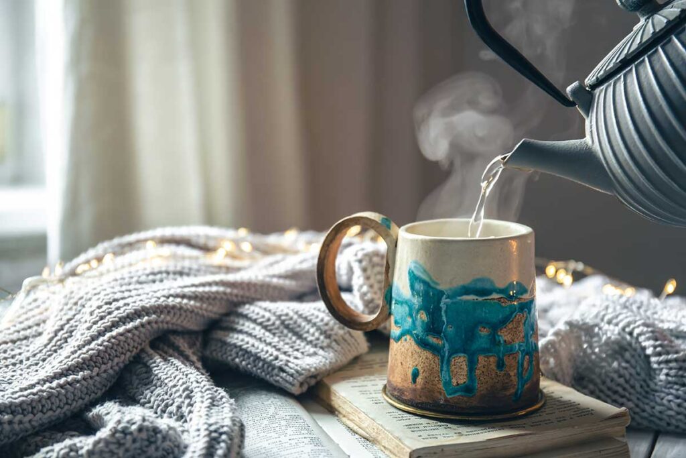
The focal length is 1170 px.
width across the ceramic mug = 11.7 cm
real length of the speckled brown mug base = 8.8 cm
depth reading for the speckled brown mug base = 63.8 cm
dist the speckled brown mug base at (x=465, y=415) to the ceramic mug at (x=451, y=313) = 5.6 cm
